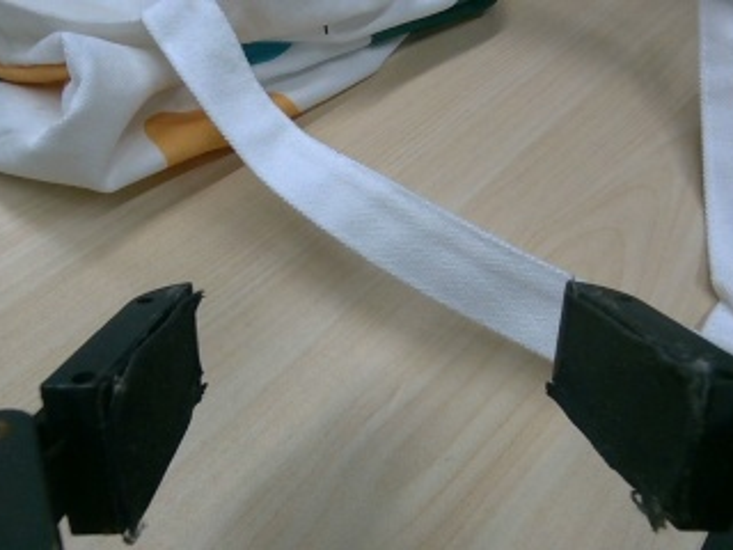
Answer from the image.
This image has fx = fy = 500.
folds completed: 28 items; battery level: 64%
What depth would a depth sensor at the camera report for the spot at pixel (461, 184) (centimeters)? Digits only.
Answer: 19.6
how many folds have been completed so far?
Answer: 28 items have been folded so far.
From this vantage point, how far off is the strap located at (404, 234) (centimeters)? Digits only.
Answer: 14.9
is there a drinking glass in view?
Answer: no, there isn't one
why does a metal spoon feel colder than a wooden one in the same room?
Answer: metal conducts heat away from your hand faster than wood does.
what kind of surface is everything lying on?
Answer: a light wood-grain surface
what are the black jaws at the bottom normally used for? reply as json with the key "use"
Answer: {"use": "gripping and holding objects"}
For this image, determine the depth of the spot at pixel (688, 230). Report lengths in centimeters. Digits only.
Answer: 19.2
